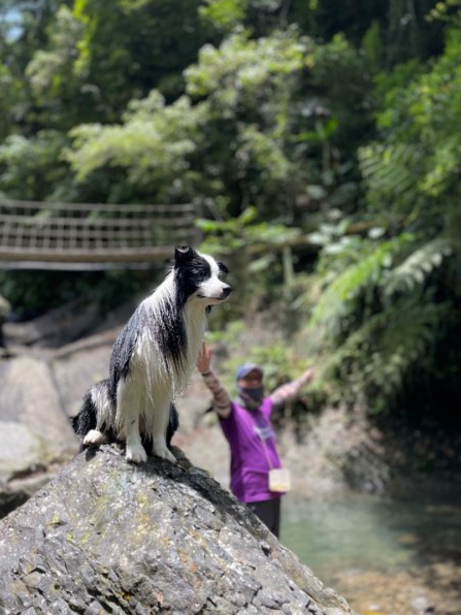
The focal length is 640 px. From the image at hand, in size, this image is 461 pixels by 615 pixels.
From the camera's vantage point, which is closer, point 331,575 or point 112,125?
point 331,575

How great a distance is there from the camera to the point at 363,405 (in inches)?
294

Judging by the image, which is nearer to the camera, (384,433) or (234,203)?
(384,433)

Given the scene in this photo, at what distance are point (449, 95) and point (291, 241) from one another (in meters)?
3.49

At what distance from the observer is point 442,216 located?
21.9 ft

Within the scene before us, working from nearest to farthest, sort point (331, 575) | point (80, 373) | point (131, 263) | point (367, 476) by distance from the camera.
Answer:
point (331, 575) < point (367, 476) < point (80, 373) < point (131, 263)

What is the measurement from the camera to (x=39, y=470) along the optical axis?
14.7ft

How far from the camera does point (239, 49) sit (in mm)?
10320

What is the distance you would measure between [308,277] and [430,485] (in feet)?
12.6

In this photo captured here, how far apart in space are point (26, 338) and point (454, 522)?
8452 mm

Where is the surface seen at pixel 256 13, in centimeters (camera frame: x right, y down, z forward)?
(51, -583, 1277)

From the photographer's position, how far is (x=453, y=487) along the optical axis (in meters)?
6.40

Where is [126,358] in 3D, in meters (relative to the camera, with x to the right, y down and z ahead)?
(-0.39, 0.19, 2.40)

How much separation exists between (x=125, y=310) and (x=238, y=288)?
3245 mm

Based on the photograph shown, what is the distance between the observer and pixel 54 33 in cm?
1280

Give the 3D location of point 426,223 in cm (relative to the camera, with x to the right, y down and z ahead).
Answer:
(214, -92, 701)

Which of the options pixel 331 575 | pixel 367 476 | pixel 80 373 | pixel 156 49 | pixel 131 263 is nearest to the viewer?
pixel 331 575

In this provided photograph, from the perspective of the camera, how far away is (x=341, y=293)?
661 cm

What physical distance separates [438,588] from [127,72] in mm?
11653

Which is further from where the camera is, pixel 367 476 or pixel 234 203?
pixel 234 203

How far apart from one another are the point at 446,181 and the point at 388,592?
3711mm

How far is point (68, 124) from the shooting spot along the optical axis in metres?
12.9

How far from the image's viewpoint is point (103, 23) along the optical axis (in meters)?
12.5
